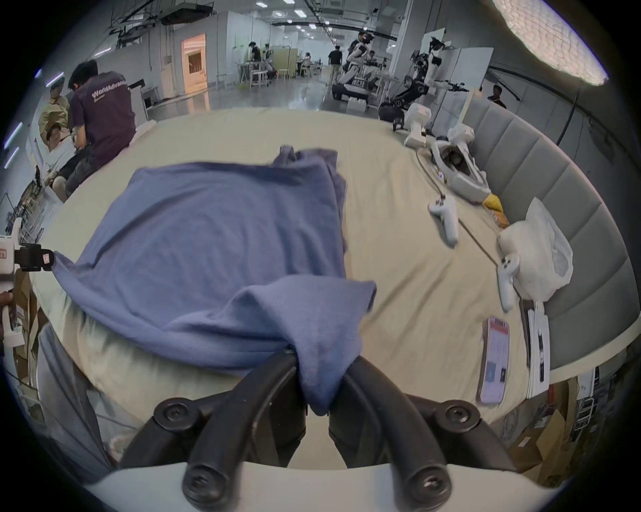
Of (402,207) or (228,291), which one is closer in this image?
(228,291)

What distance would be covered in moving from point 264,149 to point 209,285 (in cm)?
39.4

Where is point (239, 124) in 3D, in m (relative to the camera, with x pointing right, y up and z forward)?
(-0.308, 0.497, 0.560)

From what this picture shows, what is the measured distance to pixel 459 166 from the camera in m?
0.549

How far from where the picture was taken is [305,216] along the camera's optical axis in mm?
310

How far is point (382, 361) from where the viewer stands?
0.213 metres

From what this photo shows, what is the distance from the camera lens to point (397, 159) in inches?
20.37

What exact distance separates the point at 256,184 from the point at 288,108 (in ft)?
2.198

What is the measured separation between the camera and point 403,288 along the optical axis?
0.898 feet

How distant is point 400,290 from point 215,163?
0.474 meters

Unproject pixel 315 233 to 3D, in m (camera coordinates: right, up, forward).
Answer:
(-0.008, 0.035, 0.290)

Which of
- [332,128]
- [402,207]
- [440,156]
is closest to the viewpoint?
[402,207]

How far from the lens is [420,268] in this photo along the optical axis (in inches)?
11.81

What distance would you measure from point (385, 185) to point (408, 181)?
9.4 centimetres

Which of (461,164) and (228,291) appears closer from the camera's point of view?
(228,291)

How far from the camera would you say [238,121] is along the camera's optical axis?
58.2 centimetres

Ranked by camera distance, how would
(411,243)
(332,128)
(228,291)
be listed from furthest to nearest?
(332,128) > (411,243) > (228,291)

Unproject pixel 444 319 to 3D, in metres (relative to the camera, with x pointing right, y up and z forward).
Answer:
(0.197, -0.101, 0.252)

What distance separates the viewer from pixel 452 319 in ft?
0.828

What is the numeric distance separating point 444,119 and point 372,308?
3.253 meters

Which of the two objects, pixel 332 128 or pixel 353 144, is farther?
pixel 332 128

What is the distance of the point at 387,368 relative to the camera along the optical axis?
0.682 feet

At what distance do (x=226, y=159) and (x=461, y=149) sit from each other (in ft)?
2.467
